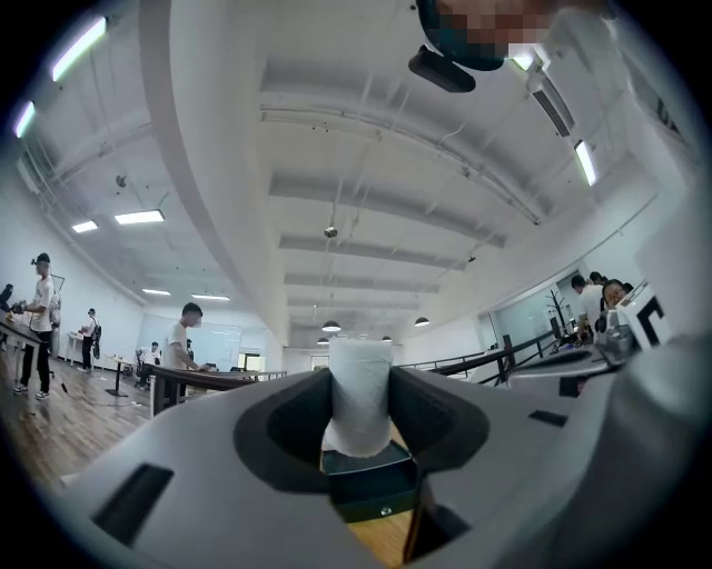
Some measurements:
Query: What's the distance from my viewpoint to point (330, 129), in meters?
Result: 1.500
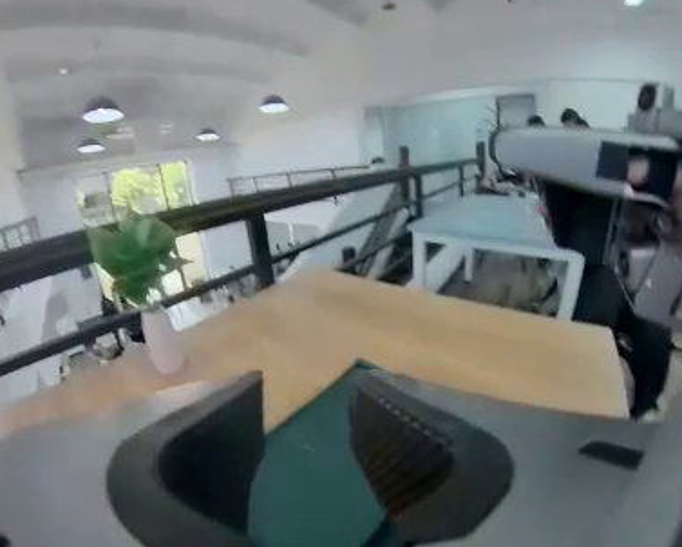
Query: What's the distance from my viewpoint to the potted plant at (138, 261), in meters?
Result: 0.292
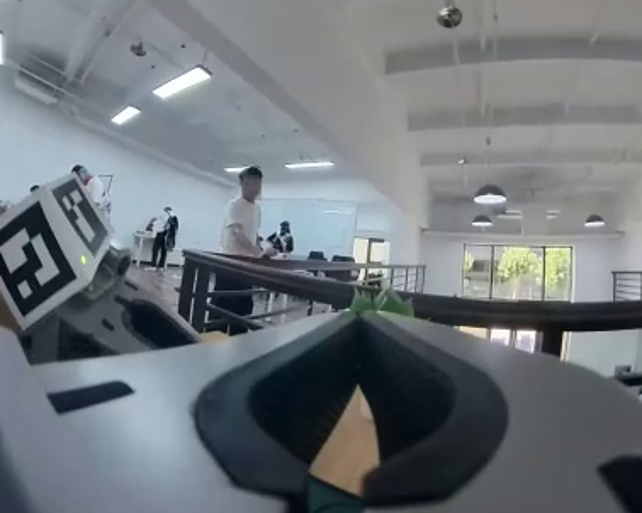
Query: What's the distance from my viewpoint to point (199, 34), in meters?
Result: 1.040
